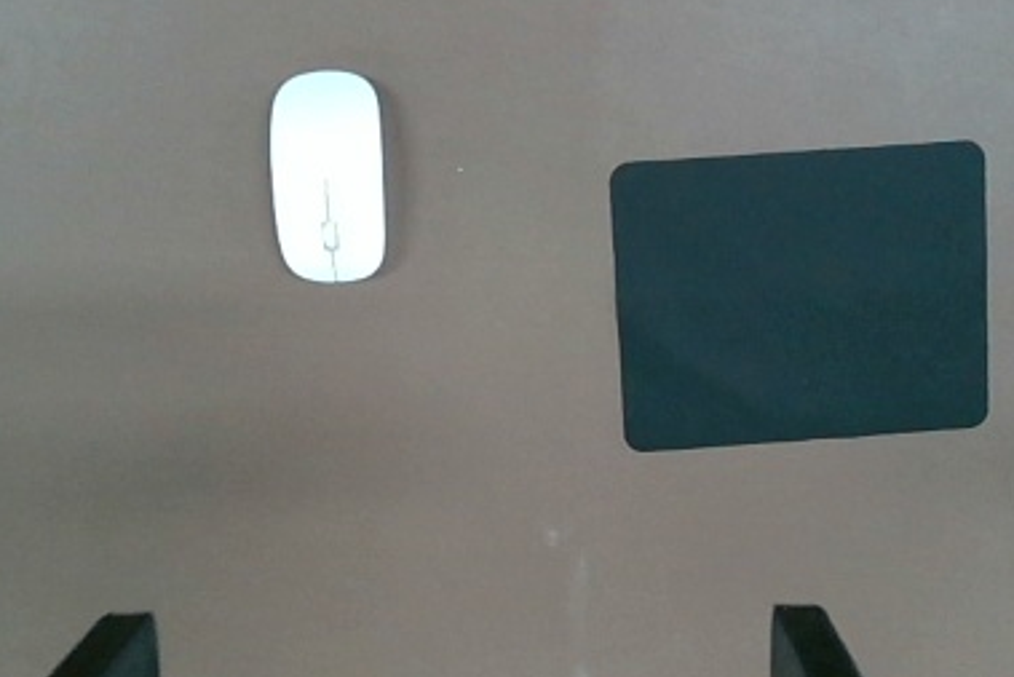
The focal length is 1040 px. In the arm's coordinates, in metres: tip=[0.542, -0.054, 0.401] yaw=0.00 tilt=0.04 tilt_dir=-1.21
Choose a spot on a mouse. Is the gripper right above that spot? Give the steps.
Mouse: at (327, 124)
Spot straight below the gripper: (506, 255)
Offset right in the image ≈ -0.094 m
Offset up in the image ≈ 0.073 m
Image right, in the arm's axes = (cos(yaw), sin(yaw)) = (cos(0.00), sin(0.00)) = (1.000, 0.000)
Image up, in the arm's axes = (-sin(yaw), cos(yaw)) = (0.000, 1.000)
Move = offset right × image right + offset up × image up = -0.094 × (1.000, 0.000) + 0.073 × (0.000, 1.000) = (-0.094, 0.073) m
Target = tip + move = (0.542, -0.054) + (-0.094, 0.073) = (0.448, 0.019) m
Length of the move = √((-0.094)² + 0.073²) = 0.119 m
Lined up (within 0.02 m)? 0.119 ≥ 0.02, so no
